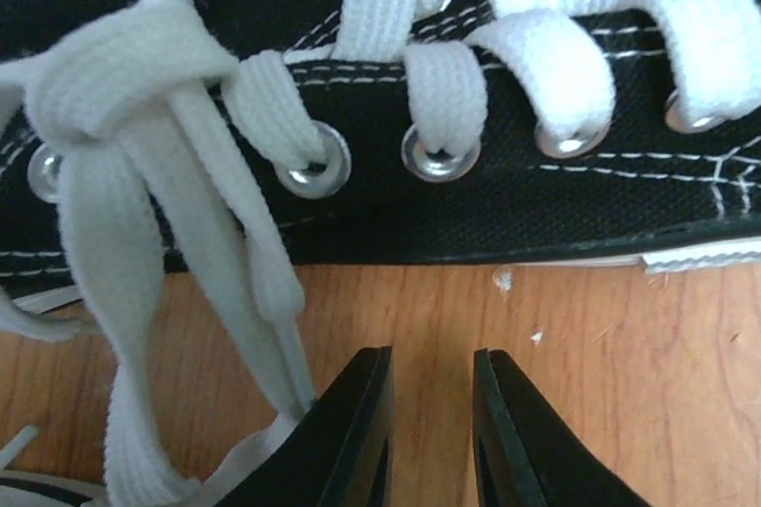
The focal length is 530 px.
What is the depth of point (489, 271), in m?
0.110
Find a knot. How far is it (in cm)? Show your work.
Location: (140, 51)
Edge pixels: (30, 119), (202, 24)
Apparent size = sqrt((202 - 30)**2 + (119 - 24)**2) = 196 px
True size ~ 2.0 cm
Depth = focal length * true size / apparent size = 530 * 2.0 / 196 = 5.4 cm
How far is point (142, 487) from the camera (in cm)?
8.7
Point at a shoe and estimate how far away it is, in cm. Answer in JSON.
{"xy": [561, 60], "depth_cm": 5.9}
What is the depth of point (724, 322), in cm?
10.2
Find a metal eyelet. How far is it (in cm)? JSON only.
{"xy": [430, 166], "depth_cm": 6.8}
